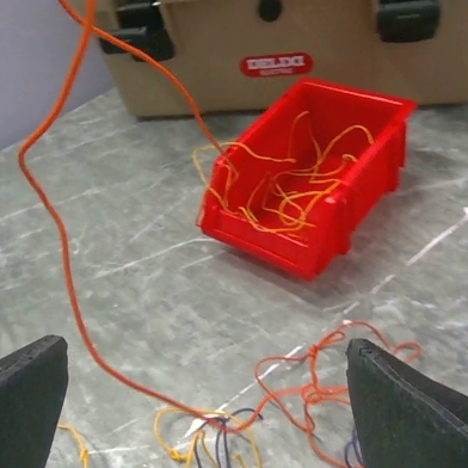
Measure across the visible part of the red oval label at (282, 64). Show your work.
Physical size: about 7.7 cm
Opposite edges: (240, 68), (311, 62)
Size in pixels = sqrt((311 - 240)^2 + (68 - 62)^2) = 71 px
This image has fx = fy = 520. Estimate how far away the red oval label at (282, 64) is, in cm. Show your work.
Distance from the camera = focal length * physical size / size in pixels = 520 * 7.7 / 71 = 56.4 cm
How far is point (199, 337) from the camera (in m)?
0.438
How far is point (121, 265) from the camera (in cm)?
51.0
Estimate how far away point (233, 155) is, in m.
0.455
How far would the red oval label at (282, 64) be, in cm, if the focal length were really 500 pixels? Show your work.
Distance from the camera = focal length * physical size / size in pixels = 500 * 7.7 / 71 = 54.2 cm
